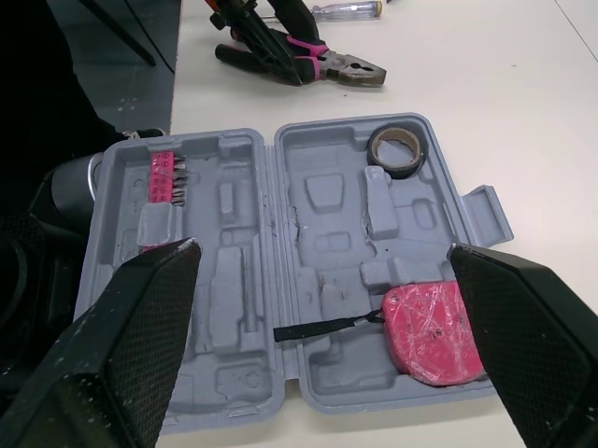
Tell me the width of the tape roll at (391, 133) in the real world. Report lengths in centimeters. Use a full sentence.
To grasp the tape roll at (391, 133), the gripper must open about 4.1 cm.
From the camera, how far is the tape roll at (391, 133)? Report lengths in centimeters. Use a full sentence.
The image puts the tape roll at (391, 133) at a depth of 27.7 cm.
